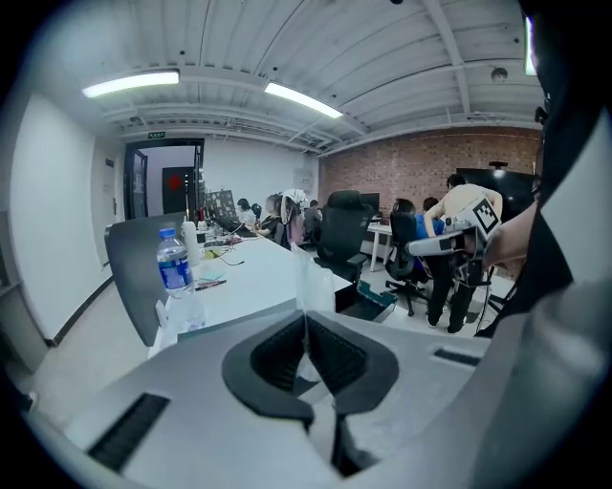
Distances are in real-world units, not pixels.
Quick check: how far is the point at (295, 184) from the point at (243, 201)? The direct distance between the point at (295, 184) and the point at (243, 201) works out to 6.3 ft.
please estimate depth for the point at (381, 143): The camera is separated from the point at (381, 143) by 8.2 ft.
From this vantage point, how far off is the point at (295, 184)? The camera's distance to the point at (295, 184) comes out to 12.8 ft.
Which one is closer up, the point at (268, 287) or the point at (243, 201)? The point at (268, 287) and the point at (243, 201) differ in depth, and the closer of them is the point at (268, 287).
